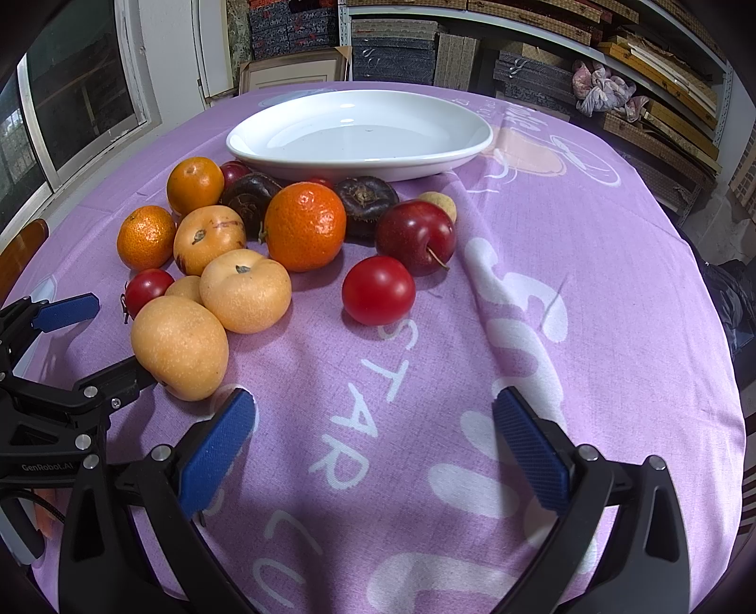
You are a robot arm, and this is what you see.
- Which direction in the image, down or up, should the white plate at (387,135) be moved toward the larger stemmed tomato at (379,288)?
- down
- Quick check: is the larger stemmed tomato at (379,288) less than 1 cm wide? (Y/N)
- N
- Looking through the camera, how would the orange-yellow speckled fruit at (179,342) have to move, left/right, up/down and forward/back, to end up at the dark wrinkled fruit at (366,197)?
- 6.8 cm right, 7.9 cm up, 7.2 cm forward
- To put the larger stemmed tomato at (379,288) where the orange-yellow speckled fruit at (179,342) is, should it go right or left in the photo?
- left
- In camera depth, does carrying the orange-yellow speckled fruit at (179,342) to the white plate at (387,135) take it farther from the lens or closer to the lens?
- farther
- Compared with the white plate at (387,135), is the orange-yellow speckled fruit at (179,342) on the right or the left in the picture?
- left
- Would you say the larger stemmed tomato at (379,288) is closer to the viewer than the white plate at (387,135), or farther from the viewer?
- closer
